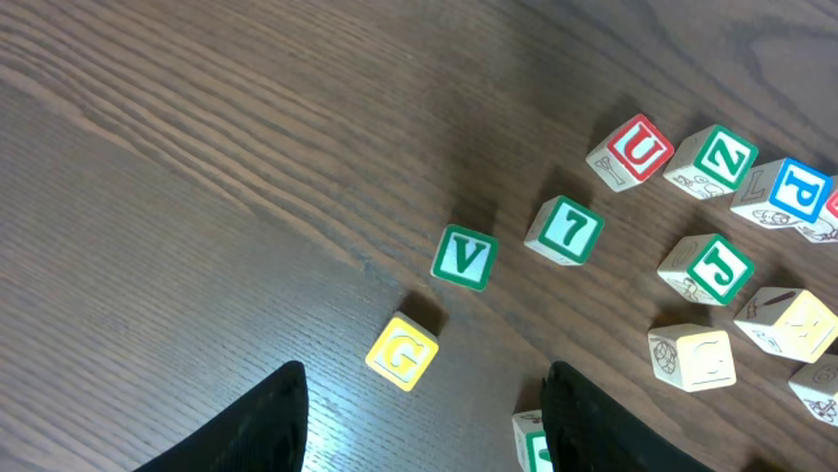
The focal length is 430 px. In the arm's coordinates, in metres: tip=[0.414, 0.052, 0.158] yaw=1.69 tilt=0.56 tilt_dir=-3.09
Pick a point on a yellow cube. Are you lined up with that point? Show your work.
Yellow cube: pixel (406, 348)
Spot straight below the gripper: (408, 324)
Gap right in the image ~ -0.001 m
Gap up in the image ~ -0.012 m
Image right, in the arm's axes = (cos(yaw), sin(yaw)) = (cos(1.69), sin(1.69)) = (-0.119, 0.993)
Image up, in the arm's axes = (-sin(yaw), cos(yaw)) = (-0.993, -0.119)
Move = gap right * image right + gap up * image up = -0.001 * (-0.119, 0.993) + (-0.012) * (-0.993, -0.119) = (0.012, 0.000) m
Target = tip + move = (0.414, 0.052) + (0.012, 0.000) = (0.426, 0.052) m
Length of the move = sqrt(0.012**2 + 0.000**2) = 0.012 m
Lined up (within 0.02 m)? 0.012 < 0.02, so yes
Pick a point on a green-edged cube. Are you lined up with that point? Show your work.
Green-edged cube: pixel (466, 249)
Spot straight below the gripper: (408, 324)
Gap right in the image ~ 0.031 m
Gap up in the image ~ 0.041 m
Image right, in the arm's axes = (cos(yaw), sin(yaw)) = (cos(1.69), sin(1.69)) = (-0.119, 0.993)
Image up, in the arm's axes = (-sin(yaw), cos(yaw)) = (-0.993, -0.119)
Move = gap right * image right + gap up * image up = 0.031 * (-0.119, 0.993) + 0.041 * (-0.993, -0.119) = (-0.044, 0.026) m
Target = tip + move = (0.414, 0.052) + (-0.044, 0.026) = (0.370, 0.078) m
Length of the move = sqrt((-0.044)**2 + 0.026**2) = 0.051 m
Lined up (within 0.02 m)? 0.051 >= 0.02, so no
